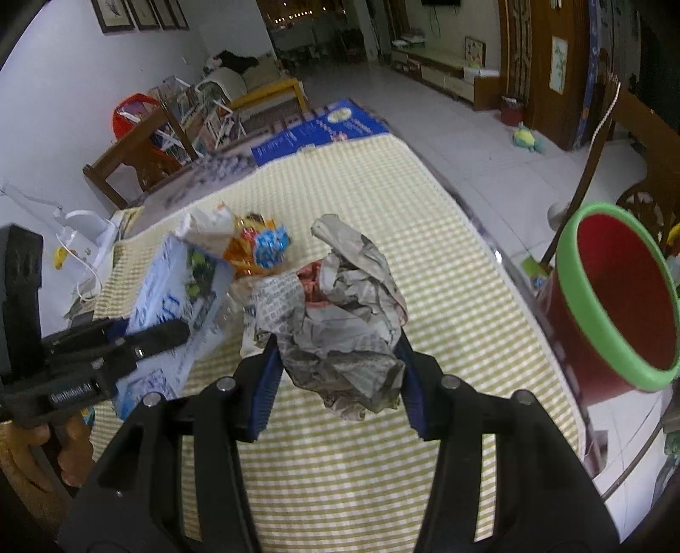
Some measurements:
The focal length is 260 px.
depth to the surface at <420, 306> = 25 cm.
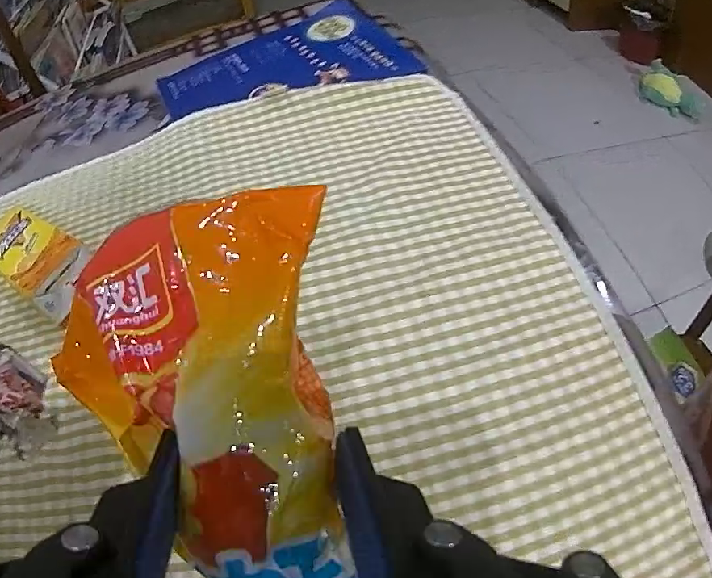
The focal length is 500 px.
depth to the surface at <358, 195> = 36 cm.
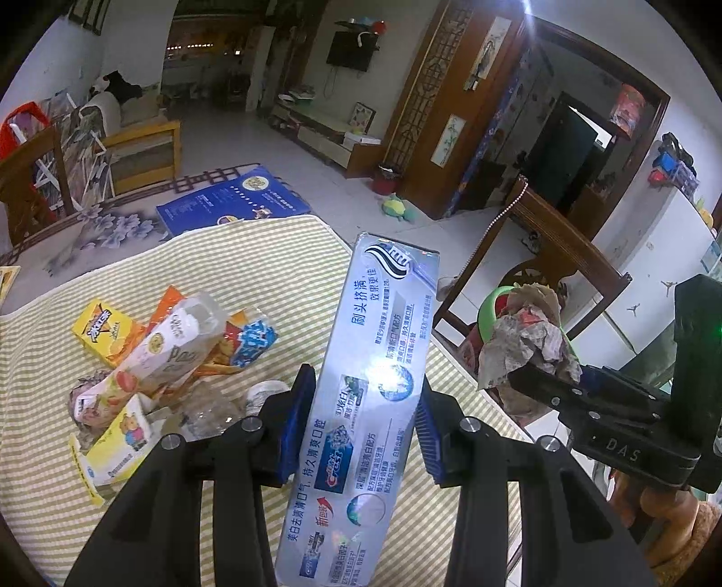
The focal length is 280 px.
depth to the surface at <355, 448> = 9 cm.
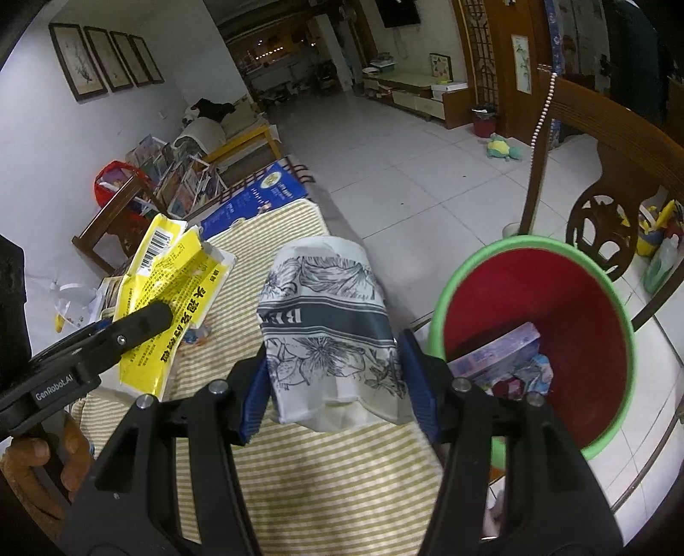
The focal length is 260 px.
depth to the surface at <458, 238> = 125 cm.
